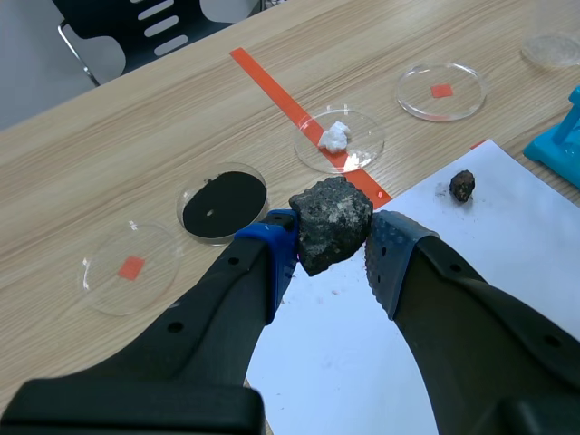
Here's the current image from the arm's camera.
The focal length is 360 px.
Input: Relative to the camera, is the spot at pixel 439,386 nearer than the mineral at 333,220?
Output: Yes.
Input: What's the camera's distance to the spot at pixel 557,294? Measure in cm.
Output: Around 25.5 centimeters.
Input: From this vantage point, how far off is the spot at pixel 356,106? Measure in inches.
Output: Around 15.4 inches.
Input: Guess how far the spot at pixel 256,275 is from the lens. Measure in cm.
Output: Around 10.5 centimeters.
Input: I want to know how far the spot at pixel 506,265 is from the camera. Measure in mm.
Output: Around 272 millimeters.
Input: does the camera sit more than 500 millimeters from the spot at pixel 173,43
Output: Yes.
